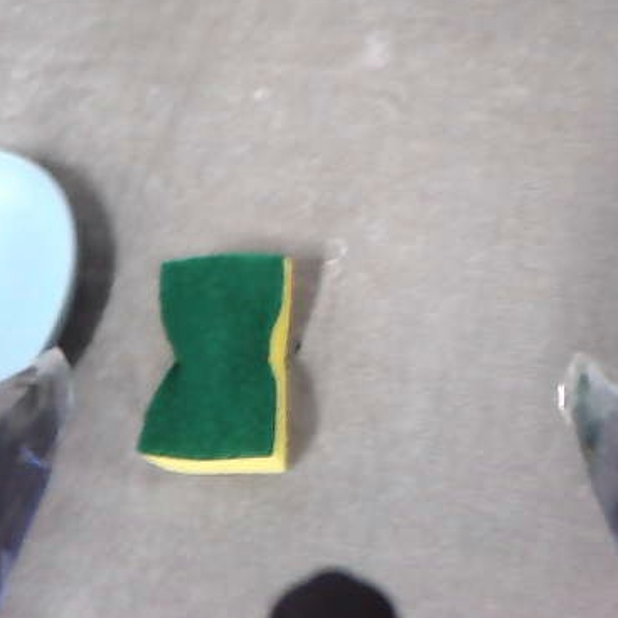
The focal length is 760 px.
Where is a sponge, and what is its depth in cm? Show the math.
Position in the image: (216, 413)
Edge pixels: (212, 471), (218, 254)
Size in pixels = √((218 - 212)² + (471 - 254)²) = 217 px
Real size ≈ 10.3 cm
Distance = focal length · real size / size in pixels = 760 · 10.3 / 217 = 36.1 cm
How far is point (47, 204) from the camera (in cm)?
44.1
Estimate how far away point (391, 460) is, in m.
0.348
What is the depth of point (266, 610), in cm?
33.4
